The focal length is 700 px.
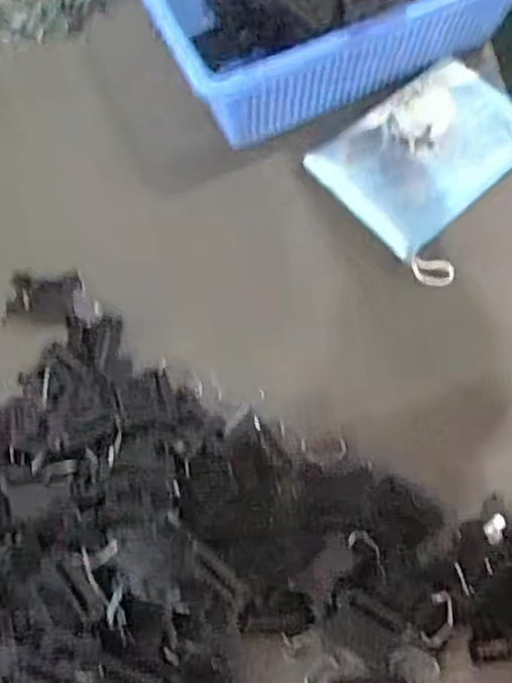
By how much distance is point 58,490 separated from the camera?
477 millimetres

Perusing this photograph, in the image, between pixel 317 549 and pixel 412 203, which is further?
pixel 412 203

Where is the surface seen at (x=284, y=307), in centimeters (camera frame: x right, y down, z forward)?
(2.3, -2.6, 55.8)

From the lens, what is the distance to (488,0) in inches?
21.83

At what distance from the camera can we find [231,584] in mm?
454

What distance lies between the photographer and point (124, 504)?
469 mm

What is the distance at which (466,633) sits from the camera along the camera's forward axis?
448 mm

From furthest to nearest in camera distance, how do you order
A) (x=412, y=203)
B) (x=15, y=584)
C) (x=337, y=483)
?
(x=412, y=203)
(x=337, y=483)
(x=15, y=584)

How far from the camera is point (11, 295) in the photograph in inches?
22.56

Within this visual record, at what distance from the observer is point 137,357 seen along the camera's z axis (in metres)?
0.538

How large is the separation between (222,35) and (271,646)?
542 millimetres

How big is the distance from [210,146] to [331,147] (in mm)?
99

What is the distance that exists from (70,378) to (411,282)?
0.914 feet

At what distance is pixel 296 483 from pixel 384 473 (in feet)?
0.215

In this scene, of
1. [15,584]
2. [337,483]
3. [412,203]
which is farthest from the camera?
[412,203]

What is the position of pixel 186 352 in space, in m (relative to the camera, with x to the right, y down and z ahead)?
(-0.051, 0.009, 0.531)

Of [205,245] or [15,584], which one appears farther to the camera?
[205,245]

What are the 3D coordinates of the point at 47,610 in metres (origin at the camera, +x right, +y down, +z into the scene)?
(-0.133, 0.173, 0.439)

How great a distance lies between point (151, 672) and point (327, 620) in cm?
12.0

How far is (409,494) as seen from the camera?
491 millimetres

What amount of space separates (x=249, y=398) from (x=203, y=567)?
0.425 ft

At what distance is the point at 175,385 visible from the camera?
0.525 meters
